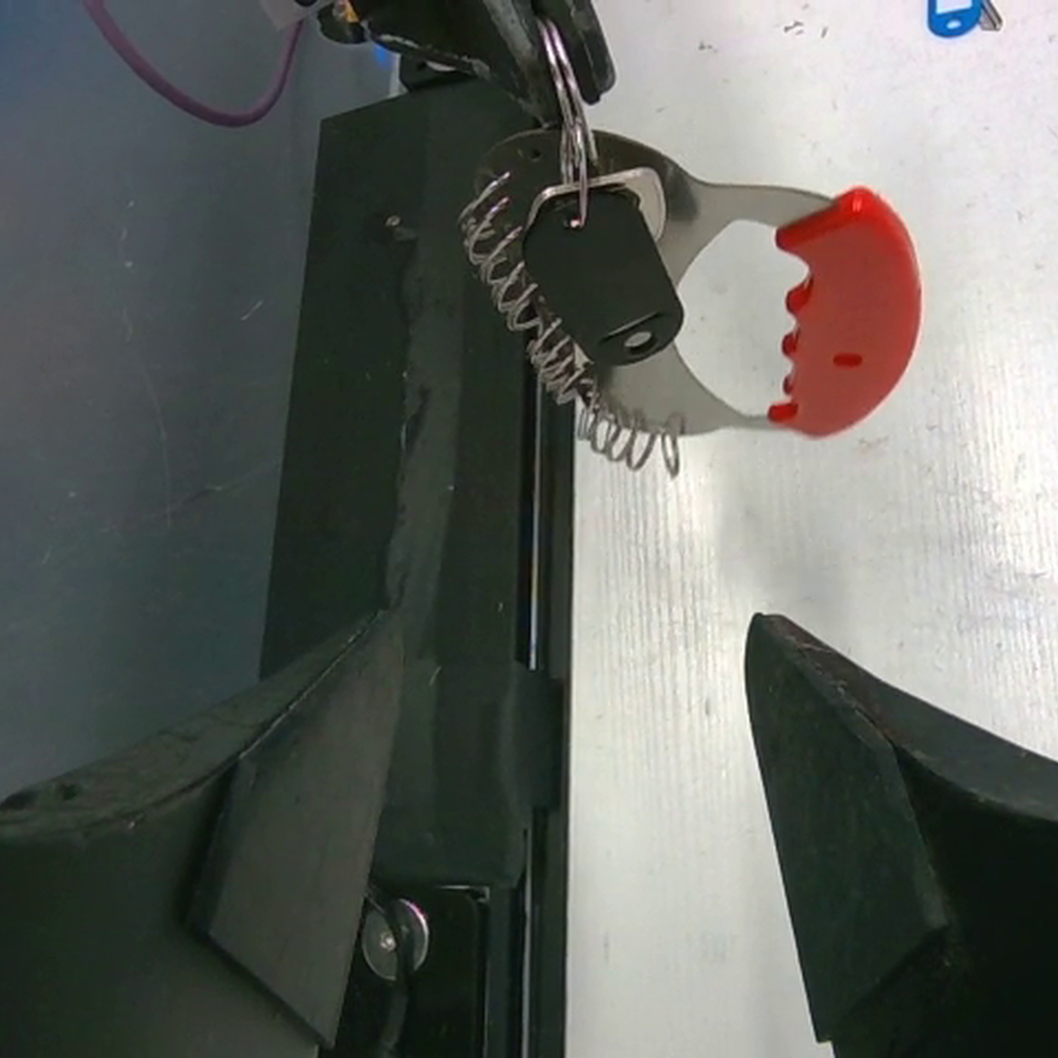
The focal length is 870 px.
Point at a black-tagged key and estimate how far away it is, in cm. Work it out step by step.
Location: (598, 270)
Edges: (547, 302), (657, 251)
Size in pixels = √((657 − 547)² + (302 − 251)²) = 121 px
Actual size ≈ 2.1 cm
Distance from the camera = focal length × actual size ÷ size in pixels = 870 × 2.1 ÷ 121 = 15.1 cm
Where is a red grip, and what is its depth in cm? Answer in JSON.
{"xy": [858, 307], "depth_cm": 17.5}
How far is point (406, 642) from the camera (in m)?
0.39
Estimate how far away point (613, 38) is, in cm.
44.7
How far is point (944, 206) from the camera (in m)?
0.36
